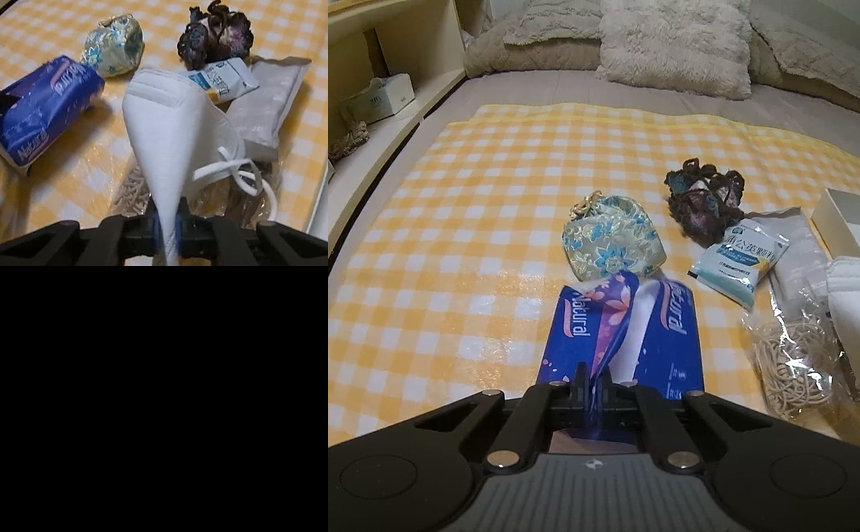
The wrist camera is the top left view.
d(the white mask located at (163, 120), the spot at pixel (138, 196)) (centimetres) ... 11.6
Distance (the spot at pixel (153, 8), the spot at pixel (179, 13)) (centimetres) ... 4.3
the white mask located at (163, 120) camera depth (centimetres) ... 13.4
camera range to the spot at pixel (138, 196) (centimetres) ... 23.2
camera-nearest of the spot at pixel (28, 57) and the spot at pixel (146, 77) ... spot at pixel (146, 77)
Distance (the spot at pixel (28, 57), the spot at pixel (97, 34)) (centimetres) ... 12.1
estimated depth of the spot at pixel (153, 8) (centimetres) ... 40.8
